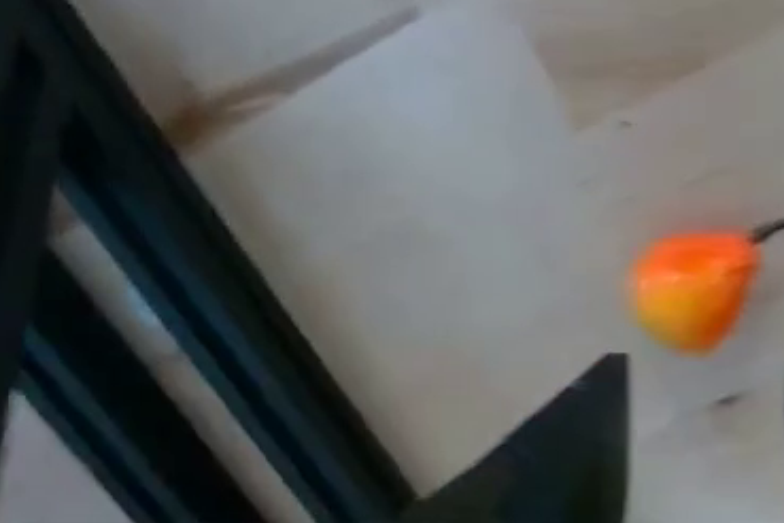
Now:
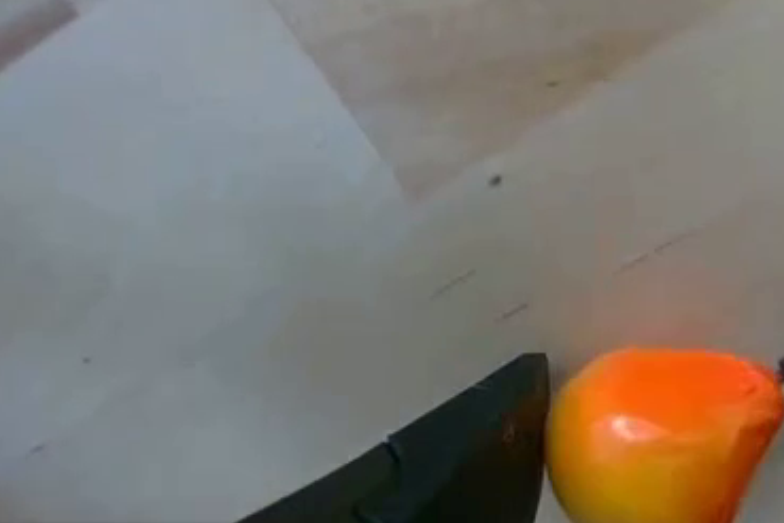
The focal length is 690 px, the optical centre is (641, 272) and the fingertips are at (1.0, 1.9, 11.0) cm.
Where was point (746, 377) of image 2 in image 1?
[733, 243]
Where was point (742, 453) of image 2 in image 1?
[729, 282]
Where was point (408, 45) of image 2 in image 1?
[589, 46]
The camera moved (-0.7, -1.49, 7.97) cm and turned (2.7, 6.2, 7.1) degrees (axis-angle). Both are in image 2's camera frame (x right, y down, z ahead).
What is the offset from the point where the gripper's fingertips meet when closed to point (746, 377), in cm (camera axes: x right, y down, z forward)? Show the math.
In image 1: (733, 243)
Lens distortion: small
With the camera's turn undone = (733, 243) rotated by (-2.7, -6.2, -7.1) degrees = (656, 269)
Disparity in y = 269 − 377 = -108 px
Pixels from centre = 269 − 272 = -3 px
Depth = (focal length × move down − pixels from centre × move ahead) / disparity = (690 × (-1.49) − (-3) × 7.97) / (-108) = (-1028.1 − (-23.91)) / (-108) = -1004.19 / (-108) = 9.3 cm
Right of the camera = (x − centre x) × depth / focal length = (746 − 641) × 9.3 / 690 = 1.4 cm
Down from the camera = (y − centre y) × depth / focal length = (377 − 272) × 9.3 / 690 = 1.4 cm
Offset = (right, down, depth) − fingertips = (1.4, 1.4, 9.3) − (1.0, 1.9, 11.0) = (0.4, -0.5, -1.7) cm
Between the fingers? yes
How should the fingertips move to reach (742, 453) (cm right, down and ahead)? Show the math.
In image 1: (729, 282)
Lens distortion: small
With the camera's turn undone = (729, 282) rotated by (-2.7, -6.2, -7.1) degrees = (657, 308)
Disparity in y = 308 − 453 = -145 px
Pixels from centre = 308 − 272 = 36 px
Depth = (focal length × move down − pixels from centre × move ahead) / disparity = (690 × (-1.49) − 36 × 7.97) / (-145) = (-1028.1 − 286.92) / (-145) = -1315.02 / (-145) = 9.1 cm
Right of the camera = (x − centre x) × depth / focal length = (742 − 641) × 9.1 / 690 = 1.3 cm
Down from the camera = (y − centre y) × depth / focal length = (453 − 272) × 9.1 / 690 = 2.4 cm
Offset = (right, down, depth) − fingertips = (1.3, 2.4, 9.1) − (1.0, 1.9, 11.0) = (0.3, 0.5, -1.9) cm
Between the fingers? yes
